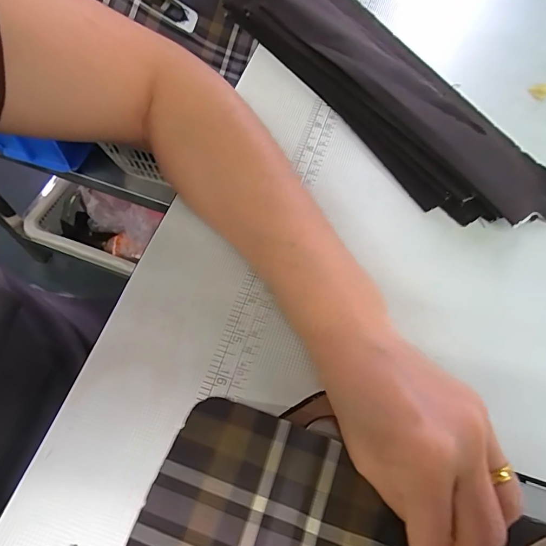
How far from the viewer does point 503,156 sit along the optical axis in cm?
29.7

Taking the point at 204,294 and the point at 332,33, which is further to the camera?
the point at 332,33

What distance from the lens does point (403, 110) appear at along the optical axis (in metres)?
0.293

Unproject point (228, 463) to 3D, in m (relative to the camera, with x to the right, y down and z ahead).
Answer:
(-0.022, 0.096, 0.209)

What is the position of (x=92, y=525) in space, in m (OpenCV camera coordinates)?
(-0.085, 0.119, 0.197)

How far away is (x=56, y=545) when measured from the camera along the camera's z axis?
19.3cm

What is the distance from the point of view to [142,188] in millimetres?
613

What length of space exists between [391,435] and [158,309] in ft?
0.492

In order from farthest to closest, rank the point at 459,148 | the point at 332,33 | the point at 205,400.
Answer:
1. the point at 332,33
2. the point at 459,148
3. the point at 205,400

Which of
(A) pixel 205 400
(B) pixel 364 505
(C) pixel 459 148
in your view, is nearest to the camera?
(B) pixel 364 505

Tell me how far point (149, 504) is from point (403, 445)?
0.416ft

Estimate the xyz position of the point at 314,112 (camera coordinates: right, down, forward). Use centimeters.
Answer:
(3.4, -13.2, 32.6)

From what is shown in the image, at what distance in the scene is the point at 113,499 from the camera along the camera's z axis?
0.201m

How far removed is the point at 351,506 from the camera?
196 millimetres

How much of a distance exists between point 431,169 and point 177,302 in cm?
19.4

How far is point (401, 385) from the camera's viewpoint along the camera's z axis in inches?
6.80

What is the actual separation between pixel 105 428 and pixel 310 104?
0.905 feet

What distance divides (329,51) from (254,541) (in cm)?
34.2

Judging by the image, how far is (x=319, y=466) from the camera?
202 millimetres

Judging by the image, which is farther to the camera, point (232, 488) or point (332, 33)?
point (332, 33)

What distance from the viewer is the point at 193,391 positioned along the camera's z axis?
22.5 centimetres
